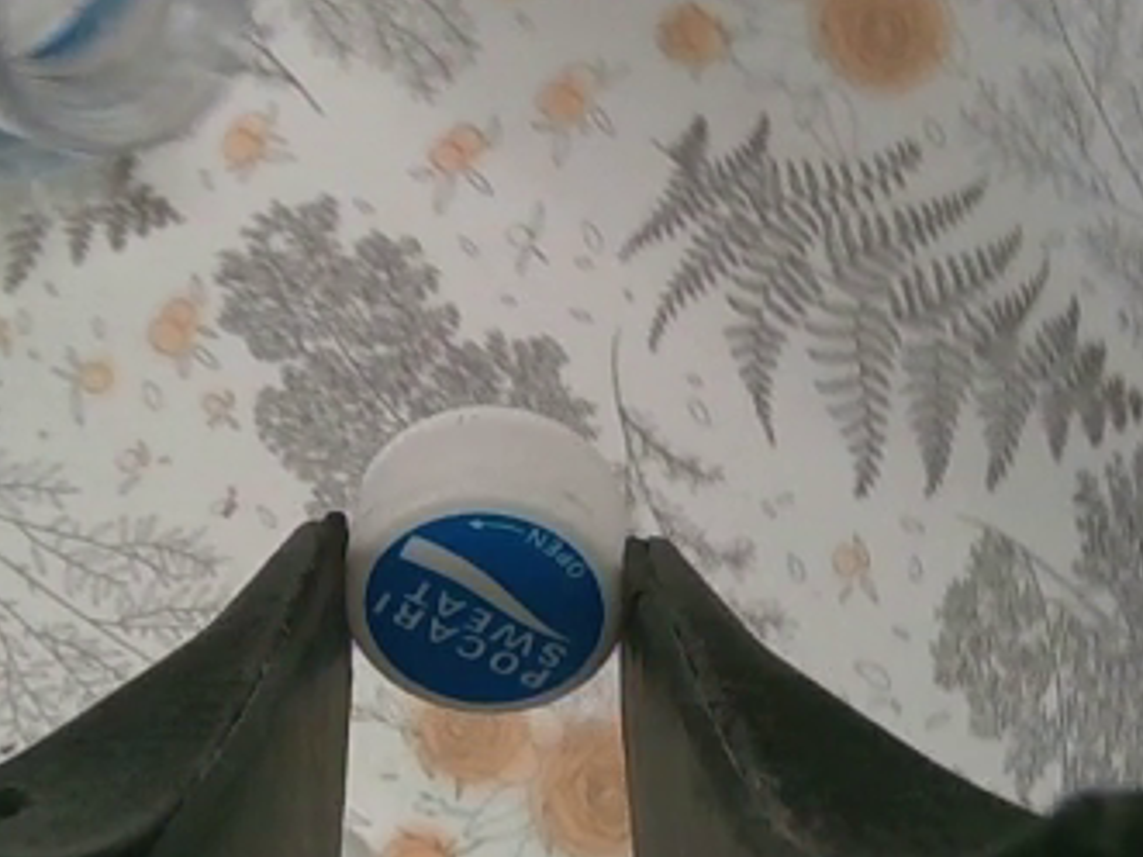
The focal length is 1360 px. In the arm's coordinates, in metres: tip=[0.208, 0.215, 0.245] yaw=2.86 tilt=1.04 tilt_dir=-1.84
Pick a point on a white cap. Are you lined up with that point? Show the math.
White cap: pixel (488, 530)
Spot straight below the gripper: (491, 559)
Gap right in the image ≈ 0.000 m
Gap up in the image ≈ 0.002 m
Image right, in the arm's axes = (cos(yaw), sin(yaw)) = (cos(2.86), sin(2.86)) = (-0.961, 0.278)
Image up, in the arm's axes = (-sin(yaw), cos(yaw)) = (-0.278, -0.961)
Move = gap right × image right + gap up × image up = 0.000 × (-0.961, 0.278) + 0.002 × (-0.278, -0.961) = (-0.001, -0.002) m
Target = tip + move = (0.208, 0.215) + (-0.001, -0.002) = (0.207, 0.213) m
Distance to move = √((-0.001)² + (-0.002)²) = 0.002 m
Lined up (within 0.02 m)? 0.002 < 0.02, so yes
